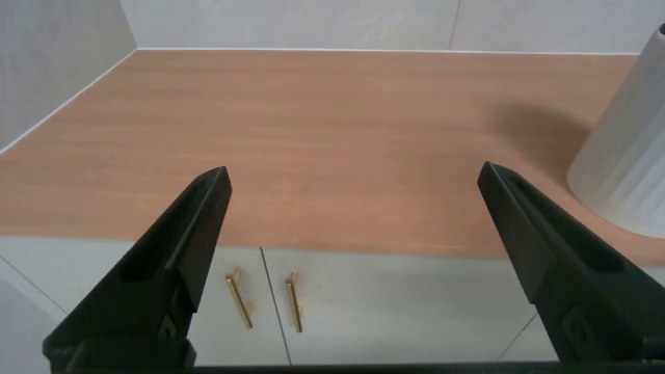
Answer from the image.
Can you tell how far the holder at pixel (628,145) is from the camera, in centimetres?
About 33.7 centimetres from the camera.
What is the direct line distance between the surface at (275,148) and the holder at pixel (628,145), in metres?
I'd say 0.409 metres.
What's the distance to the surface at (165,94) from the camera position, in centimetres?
62.6 centimetres.
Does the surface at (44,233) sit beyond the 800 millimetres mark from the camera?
No
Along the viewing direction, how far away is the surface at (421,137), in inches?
That's 20.0 inches.
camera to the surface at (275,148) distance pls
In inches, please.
Close to 19.3 inches.
